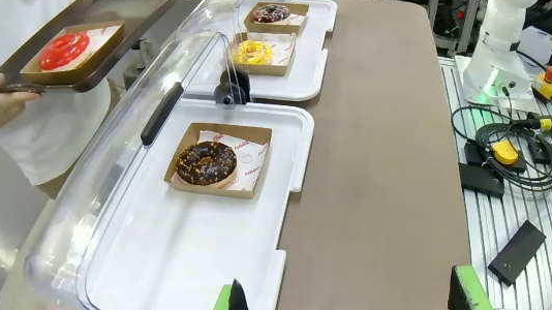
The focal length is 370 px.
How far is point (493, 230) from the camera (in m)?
0.69
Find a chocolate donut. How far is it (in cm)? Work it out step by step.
Location: (208, 163)
Endpoints: (177, 163), (236, 163)
Size in the image = 236 − 177 = 59 px
True size ≈ 9.1 cm
Distance = focal length × true size / size in the image = 370 × 9.1 / 59 = 57.1 cm
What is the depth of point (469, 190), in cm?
74.9
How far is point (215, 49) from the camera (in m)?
0.55
